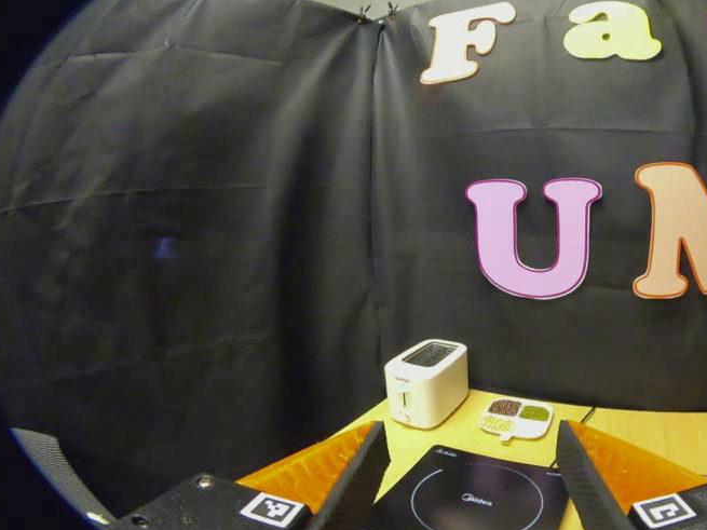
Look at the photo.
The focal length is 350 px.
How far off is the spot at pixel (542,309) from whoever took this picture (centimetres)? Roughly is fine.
The camera is 68cm from the spot at pixel (542,309).
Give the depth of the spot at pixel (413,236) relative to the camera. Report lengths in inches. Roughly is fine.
Depth: 36in.
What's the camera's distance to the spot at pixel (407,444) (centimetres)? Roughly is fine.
Maybe 62cm.
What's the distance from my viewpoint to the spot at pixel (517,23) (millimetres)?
It's 589mm away.
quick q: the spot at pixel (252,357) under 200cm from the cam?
Yep
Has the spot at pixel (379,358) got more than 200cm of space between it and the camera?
Nope
